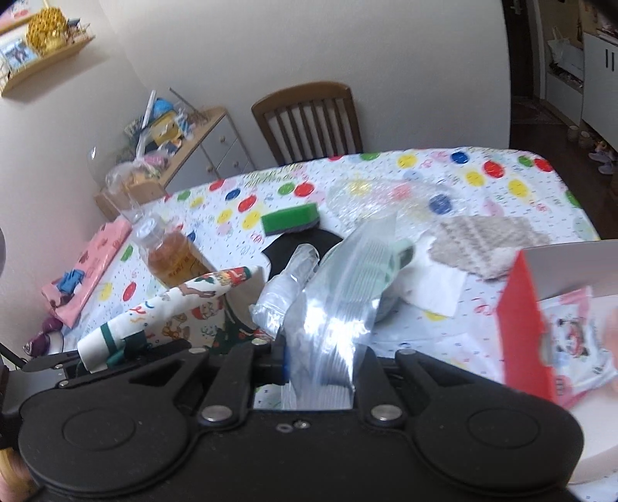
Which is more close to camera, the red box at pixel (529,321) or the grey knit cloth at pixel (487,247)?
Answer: It's the red box.
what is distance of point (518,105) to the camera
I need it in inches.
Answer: I'd estimate 70.0 in.
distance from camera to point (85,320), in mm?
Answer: That's 532 mm.
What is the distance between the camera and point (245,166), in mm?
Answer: Approximately 1277 mm.
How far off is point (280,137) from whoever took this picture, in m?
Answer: Approximately 1.211 m.
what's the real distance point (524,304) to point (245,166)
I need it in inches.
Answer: Straight line: 50.2 in.
